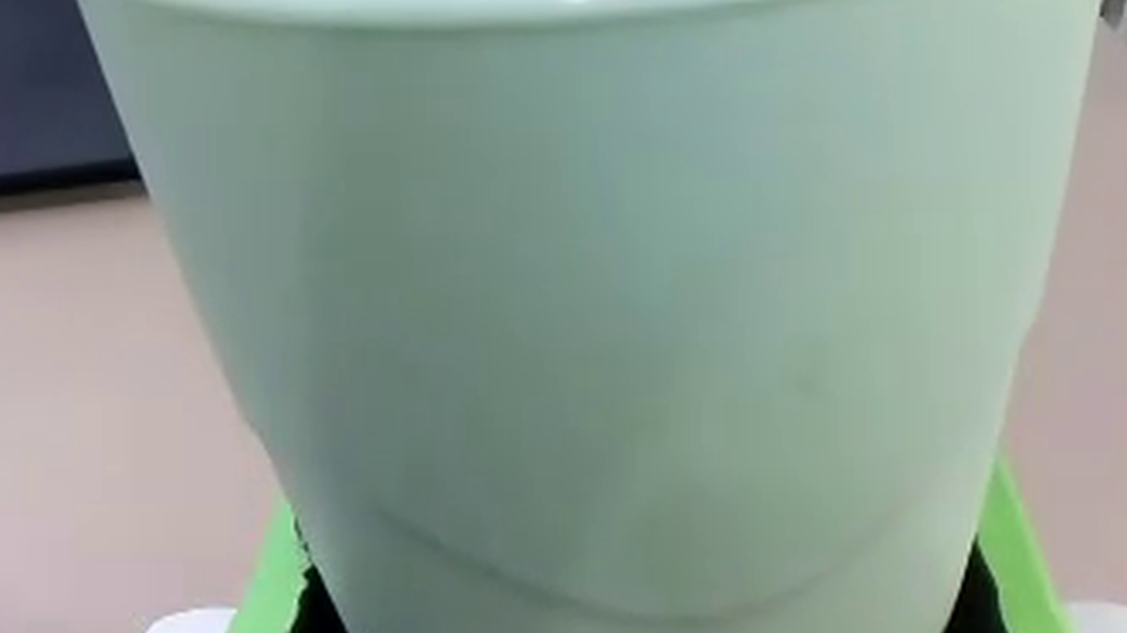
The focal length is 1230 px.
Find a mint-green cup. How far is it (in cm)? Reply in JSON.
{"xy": [597, 72], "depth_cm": 6.1}
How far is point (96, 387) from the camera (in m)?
0.30
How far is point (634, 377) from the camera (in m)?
0.07
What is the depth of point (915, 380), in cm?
8.1
